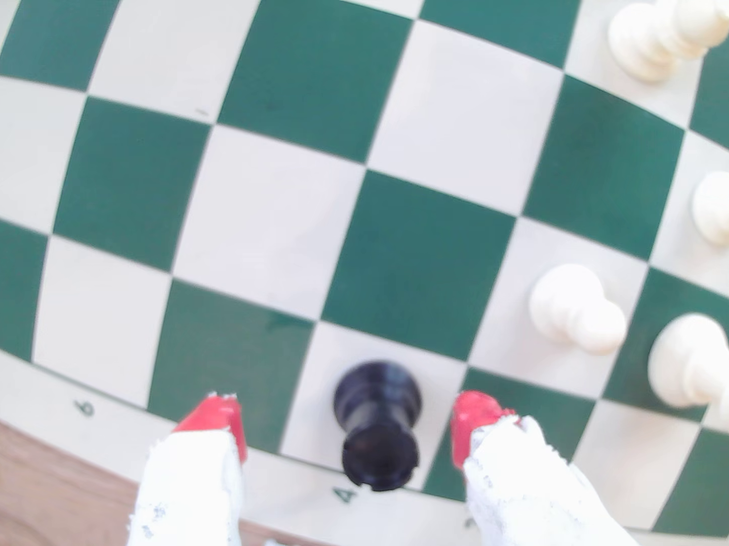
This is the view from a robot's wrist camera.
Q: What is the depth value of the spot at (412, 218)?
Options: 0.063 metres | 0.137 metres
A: 0.137 metres
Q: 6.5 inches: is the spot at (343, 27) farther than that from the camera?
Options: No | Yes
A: No
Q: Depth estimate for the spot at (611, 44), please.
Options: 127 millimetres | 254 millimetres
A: 127 millimetres
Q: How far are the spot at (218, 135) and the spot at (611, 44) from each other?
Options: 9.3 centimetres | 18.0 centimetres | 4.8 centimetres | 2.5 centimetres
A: 9.3 centimetres
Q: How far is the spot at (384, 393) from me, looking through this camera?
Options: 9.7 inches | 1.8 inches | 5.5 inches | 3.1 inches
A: 5.5 inches
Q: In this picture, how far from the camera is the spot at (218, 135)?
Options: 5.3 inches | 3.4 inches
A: 5.3 inches
